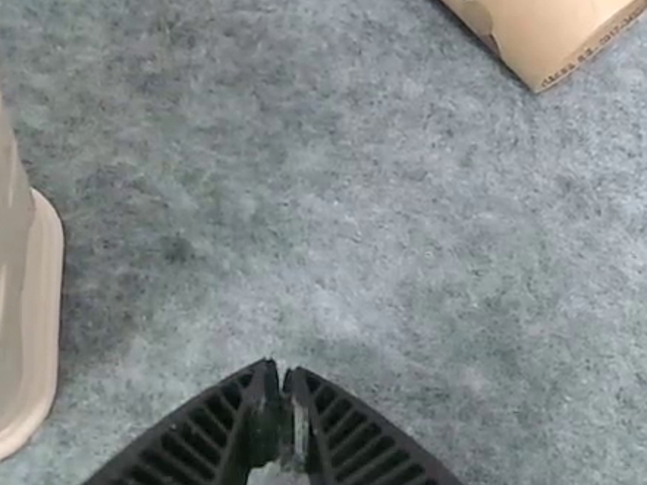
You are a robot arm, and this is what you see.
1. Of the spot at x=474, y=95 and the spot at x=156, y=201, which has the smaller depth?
The spot at x=156, y=201 is nearer the lens.
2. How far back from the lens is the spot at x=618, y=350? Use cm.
Maybe 19.6 centimetres.
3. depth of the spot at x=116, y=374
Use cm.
The depth is 16.5 centimetres.
